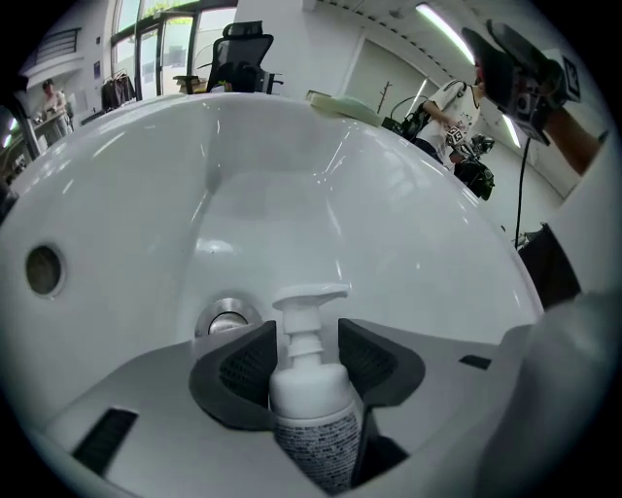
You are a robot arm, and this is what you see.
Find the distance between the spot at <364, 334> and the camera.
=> Approximately 7.1 cm
